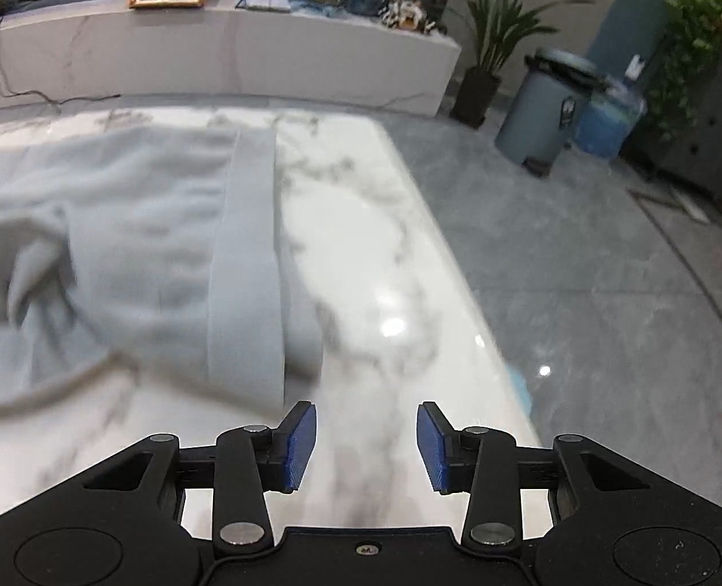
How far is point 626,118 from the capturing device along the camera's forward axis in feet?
5.211

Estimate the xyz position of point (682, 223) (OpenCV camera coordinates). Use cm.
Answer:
(161.5, -37.0, 168.8)

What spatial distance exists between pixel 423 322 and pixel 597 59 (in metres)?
2.030

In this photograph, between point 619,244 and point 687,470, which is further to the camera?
point 619,244

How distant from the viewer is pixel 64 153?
0.975ft

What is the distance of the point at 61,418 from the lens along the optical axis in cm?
16.9

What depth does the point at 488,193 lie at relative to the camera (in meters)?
1.225

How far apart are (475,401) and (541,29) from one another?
139.8cm

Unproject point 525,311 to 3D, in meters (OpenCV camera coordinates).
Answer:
(0.372, 0.039, 0.919)

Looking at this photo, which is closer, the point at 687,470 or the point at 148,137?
the point at 148,137

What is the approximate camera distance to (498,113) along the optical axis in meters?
1.696

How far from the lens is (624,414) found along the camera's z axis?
0.791 m

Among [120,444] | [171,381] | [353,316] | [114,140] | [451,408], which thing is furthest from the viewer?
[114,140]

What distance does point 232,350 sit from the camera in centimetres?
18.5

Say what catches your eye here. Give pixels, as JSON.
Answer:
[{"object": "ribbed hem band", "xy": [244, 279]}]

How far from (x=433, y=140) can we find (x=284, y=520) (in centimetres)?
137.6

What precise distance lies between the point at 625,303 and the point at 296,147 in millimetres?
1076

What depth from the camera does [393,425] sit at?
0.217 m
